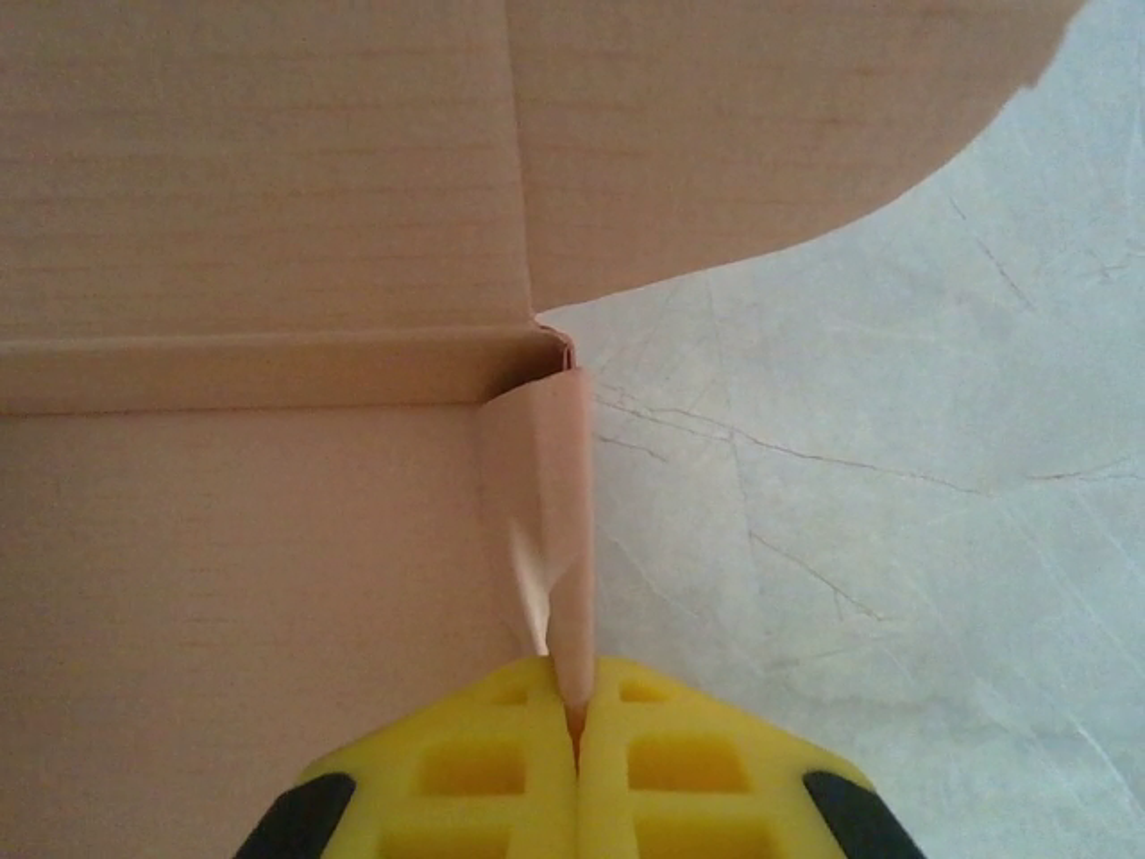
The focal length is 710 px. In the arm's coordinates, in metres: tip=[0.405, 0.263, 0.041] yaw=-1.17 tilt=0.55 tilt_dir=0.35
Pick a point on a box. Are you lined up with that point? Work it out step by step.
Box: pixel (296, 419)
Where the gripper would land: (570, 652)
Error right in the picture ≈ -0.047 m
Error up in the picture ≈ 0.040 m
Picture right, in the arm's axes = (cos(yaw), sin(yaw)) = (cos(-1.17), sin(-1.17)) = (0.390, -0.921)
Picture up, in the arm's axes = (-sin(yaw), cos(yaw)) = (0.921, 0.390)
Move = error right × picture right + error up × picture up = -0.047 × (0.390, -0.921) + 0.040 × (0.921, 0.390) = (0.019, 0.059) m
New position = tip + move = (0.405, 0.263) + (0.019, 0.059) = (0.424, 0.322) m
Distance to move = √(0.019² + 0.059²) = 0.062 m
Lined up (within 0.02 m)? 0.062 ≥ 0.02, so no
